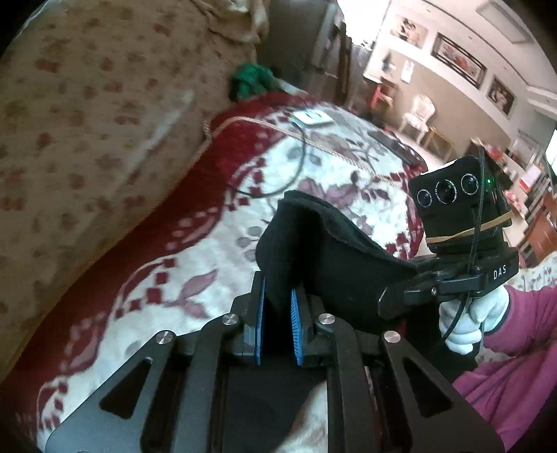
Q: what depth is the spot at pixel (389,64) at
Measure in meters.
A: 3.350
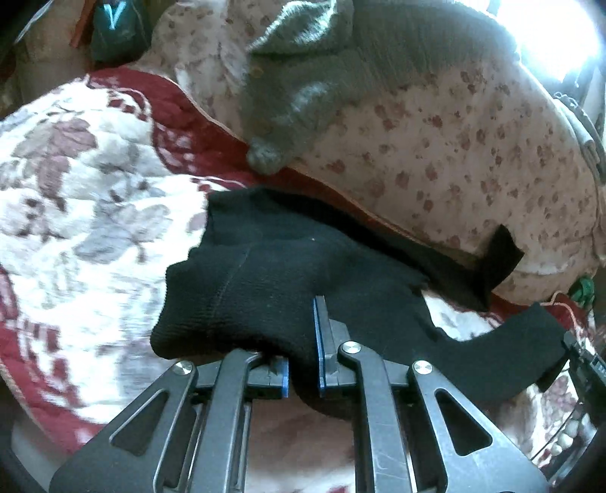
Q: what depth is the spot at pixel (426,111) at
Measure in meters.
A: 0.338
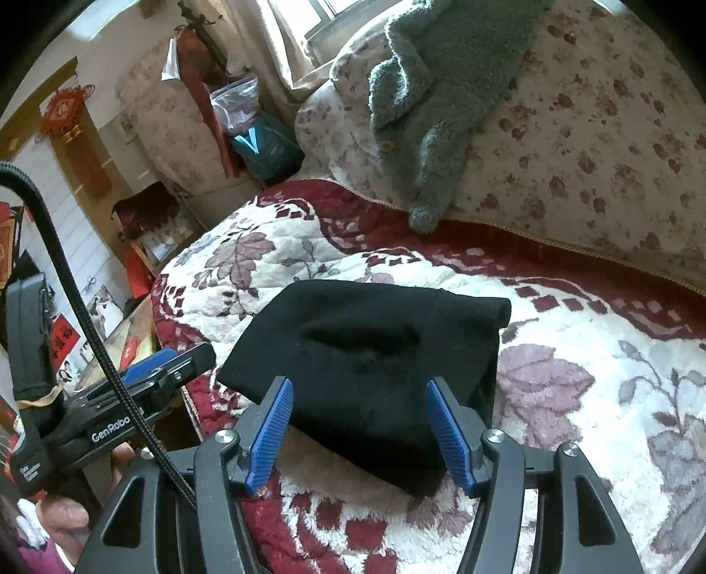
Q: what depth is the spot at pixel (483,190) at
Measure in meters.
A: 0.365
